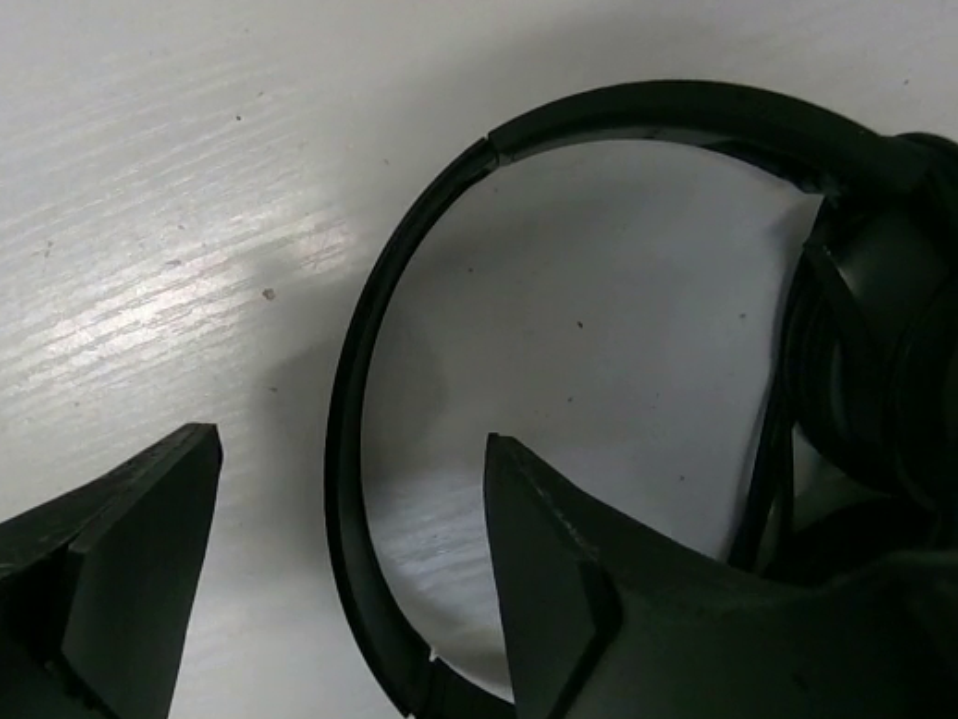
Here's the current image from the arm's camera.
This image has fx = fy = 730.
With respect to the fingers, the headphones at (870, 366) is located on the right.
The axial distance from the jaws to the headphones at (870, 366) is 0.8 cm.
